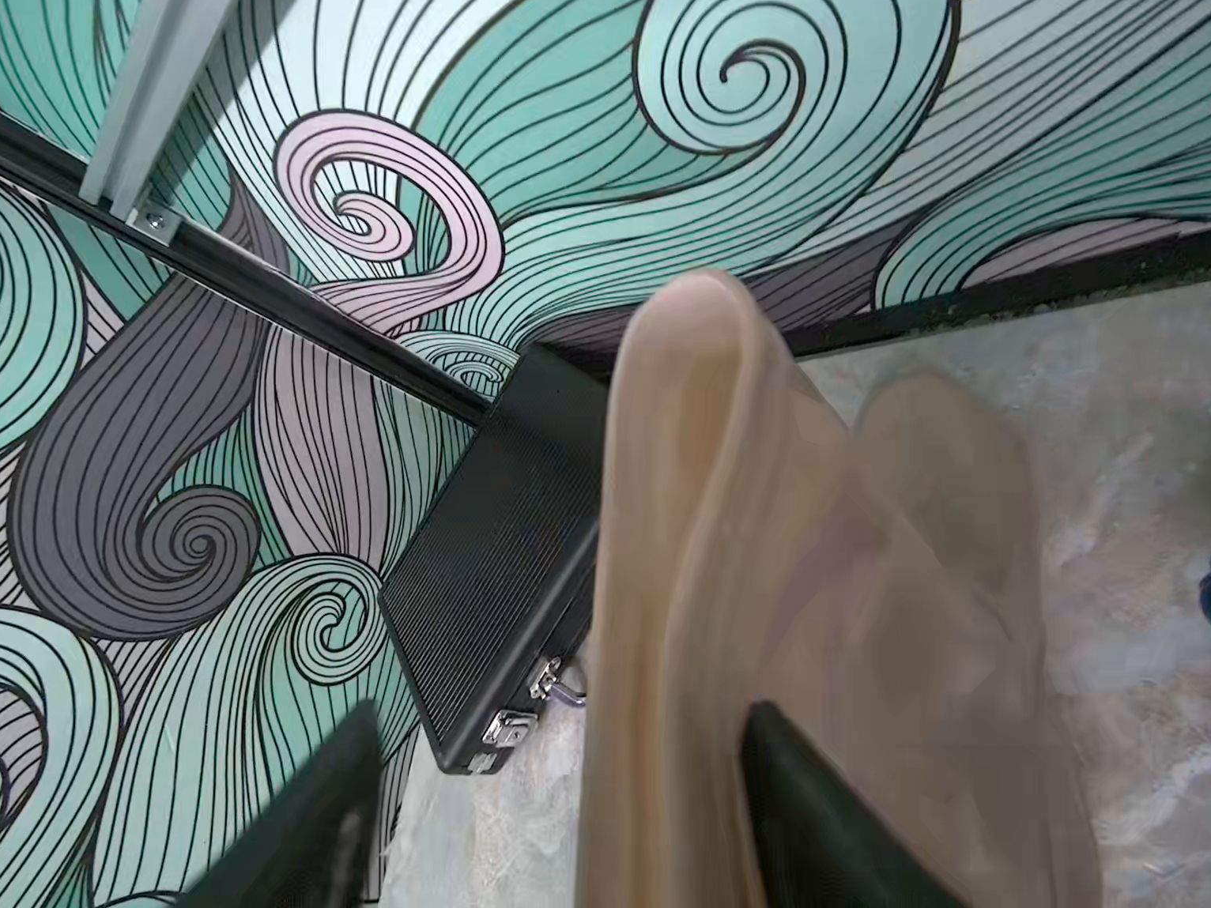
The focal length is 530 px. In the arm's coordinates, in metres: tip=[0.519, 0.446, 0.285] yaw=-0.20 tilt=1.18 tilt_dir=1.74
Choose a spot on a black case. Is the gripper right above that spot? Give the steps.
Black case: at (486, 600)
Spot straight below the gripper: (919, 783)
Gap right in the picture ≈ -0.259 m
Gap up in the picture ≈ 0.120 m
Picture right, in the arm's axes = (cos(yaw), sin(yaw)) = (cos(-0.20), sin(-0.20)) = (0.980, -0.199)
Picture up, in the arm's axes = (-sin(yaw), cos(yaw)) = (0.199, 0.980)
Move = gap right × picture right + gap up × picture up = -0.259 × (0.980, -0.199) + 0.120 × (0.199, 0.980) = (-0.230, 0.169) m
New position = tip + move = (0.519, 0.446) + (-0.230, 0.169) = (0.289, 0.615) m
Length of the move = √((-0.230)² + 0.169²) = 0.285 m
Lined up (within 0.02 m)? 0.285 ≥ 0.02, so no
